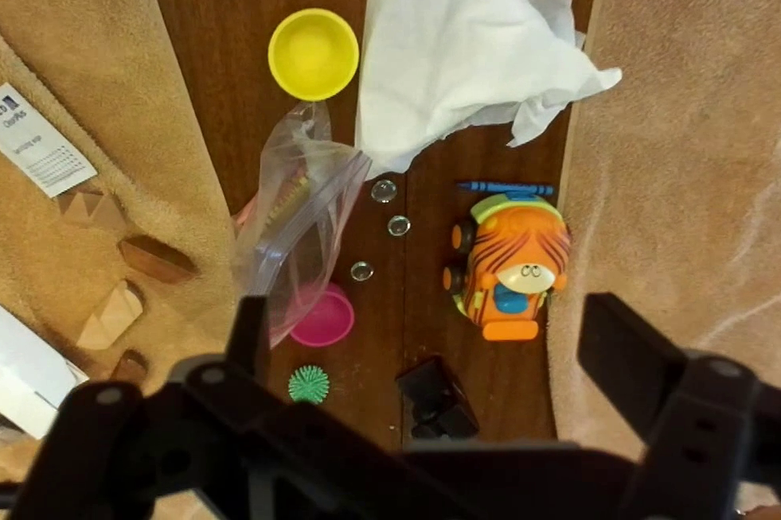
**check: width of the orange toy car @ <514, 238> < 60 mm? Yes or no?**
No

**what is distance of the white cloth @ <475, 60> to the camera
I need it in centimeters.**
41.3

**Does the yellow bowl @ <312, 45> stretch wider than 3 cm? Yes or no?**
Yes

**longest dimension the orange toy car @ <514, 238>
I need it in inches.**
5.0

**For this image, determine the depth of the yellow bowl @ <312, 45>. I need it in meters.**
0.398

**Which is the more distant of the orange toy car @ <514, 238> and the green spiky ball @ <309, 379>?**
green spiky ball

